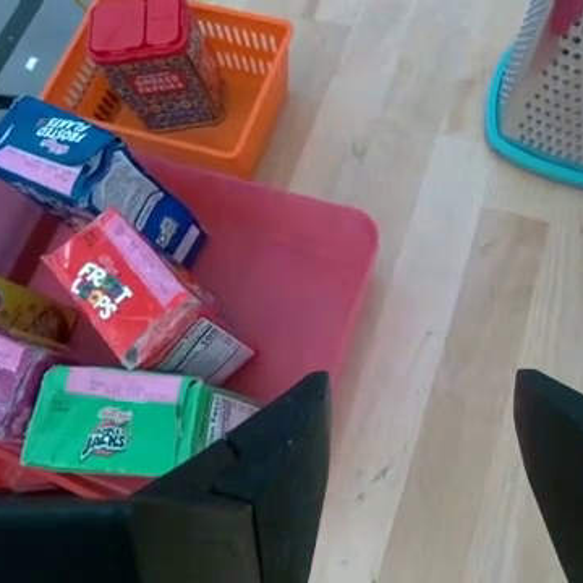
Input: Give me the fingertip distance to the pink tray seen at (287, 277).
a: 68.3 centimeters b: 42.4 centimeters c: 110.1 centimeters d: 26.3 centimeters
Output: d
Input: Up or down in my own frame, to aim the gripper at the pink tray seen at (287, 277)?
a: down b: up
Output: a
